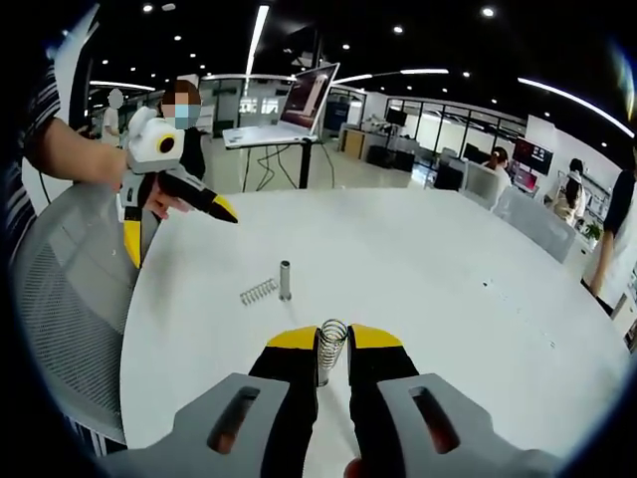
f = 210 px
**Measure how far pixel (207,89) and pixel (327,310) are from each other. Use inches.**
Just about 223.0 inches.

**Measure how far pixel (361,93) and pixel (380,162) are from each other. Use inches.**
Just about 88.5 inches.

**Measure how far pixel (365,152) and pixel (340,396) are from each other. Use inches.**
Just about 189.7 inches.

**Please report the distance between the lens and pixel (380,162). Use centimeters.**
Somewhere near 446.2 centimeters.

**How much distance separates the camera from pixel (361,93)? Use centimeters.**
471.6 centimeters.

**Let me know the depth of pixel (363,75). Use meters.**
I'd estimate 4.136 meters.

